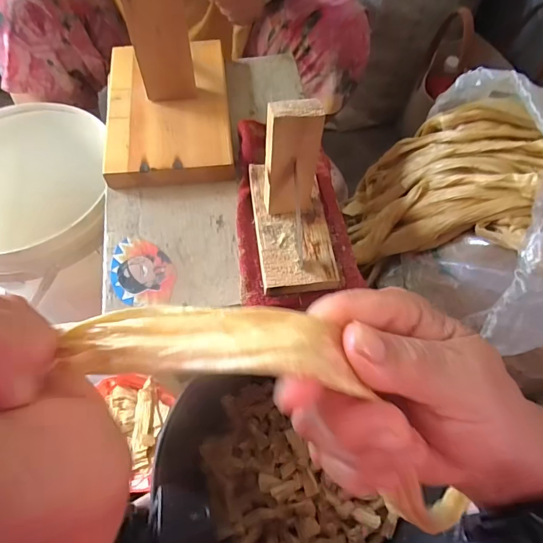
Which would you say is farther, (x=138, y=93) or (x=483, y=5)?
(x=483, y=5)

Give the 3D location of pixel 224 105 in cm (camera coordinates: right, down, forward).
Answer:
(-5.5, -19.5, 47.9)

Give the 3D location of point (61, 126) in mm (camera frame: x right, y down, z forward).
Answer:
(-376, -258, 731)

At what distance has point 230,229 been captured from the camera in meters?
0.431

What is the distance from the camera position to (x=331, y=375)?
133 mm

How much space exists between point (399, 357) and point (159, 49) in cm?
42.1

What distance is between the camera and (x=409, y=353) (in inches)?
5.65

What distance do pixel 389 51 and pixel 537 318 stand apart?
2.487ft

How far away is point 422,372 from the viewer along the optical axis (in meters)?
0.143

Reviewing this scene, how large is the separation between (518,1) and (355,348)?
1021 millimetres

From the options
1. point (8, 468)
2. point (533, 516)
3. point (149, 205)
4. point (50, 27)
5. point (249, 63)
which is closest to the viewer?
point (8, 468)

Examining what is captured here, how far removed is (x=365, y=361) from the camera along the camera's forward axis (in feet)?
0.456

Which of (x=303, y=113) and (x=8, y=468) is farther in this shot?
(x=303, y=113)

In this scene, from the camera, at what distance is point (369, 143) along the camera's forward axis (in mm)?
1055

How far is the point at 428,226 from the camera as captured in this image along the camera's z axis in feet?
1.672

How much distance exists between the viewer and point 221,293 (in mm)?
398

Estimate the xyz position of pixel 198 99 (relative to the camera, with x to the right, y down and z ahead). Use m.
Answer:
(-0.086, -0.203, 0.483)

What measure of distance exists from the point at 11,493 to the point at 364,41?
686 mm

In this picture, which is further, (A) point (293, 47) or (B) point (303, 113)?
(A) point (293, 47)

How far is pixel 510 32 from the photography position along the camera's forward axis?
0.857 meters

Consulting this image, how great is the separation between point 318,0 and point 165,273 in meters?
0.479

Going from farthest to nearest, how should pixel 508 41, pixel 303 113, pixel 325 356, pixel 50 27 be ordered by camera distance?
pixel 508 41, pixel 50 27, pixel 303 113, pixel 325 356

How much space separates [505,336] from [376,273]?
231 millimetres
